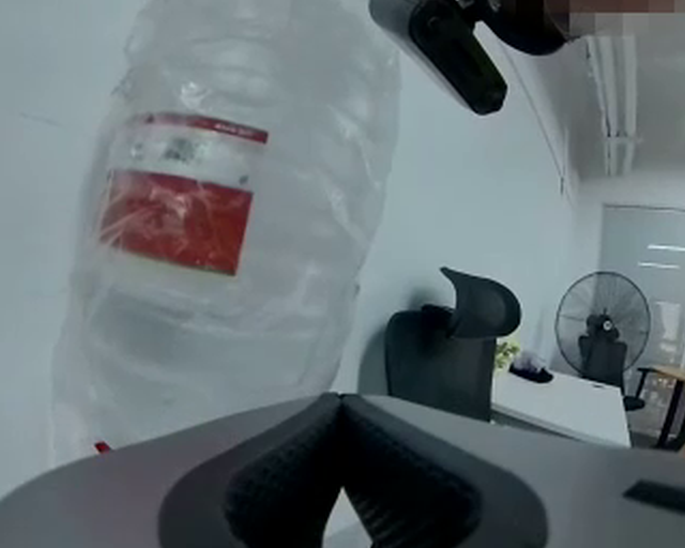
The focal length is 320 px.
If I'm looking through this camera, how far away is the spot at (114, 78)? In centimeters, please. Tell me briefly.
The distance between the lens and the spot at (114, 78) is 28.4 cm.

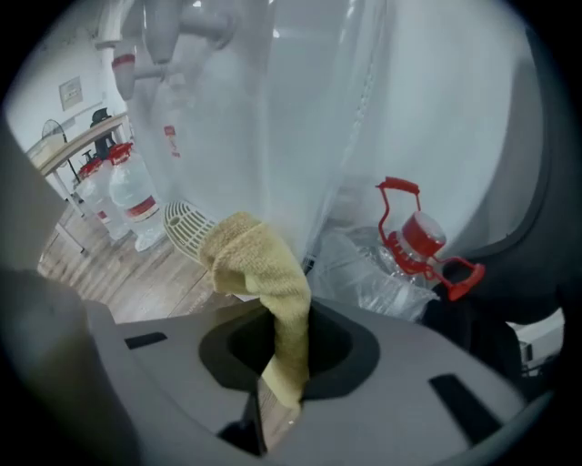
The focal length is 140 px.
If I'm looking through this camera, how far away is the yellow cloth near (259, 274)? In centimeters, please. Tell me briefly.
The distance between the lens and the yellow cloth near (259, 274) is 7.9 cm.

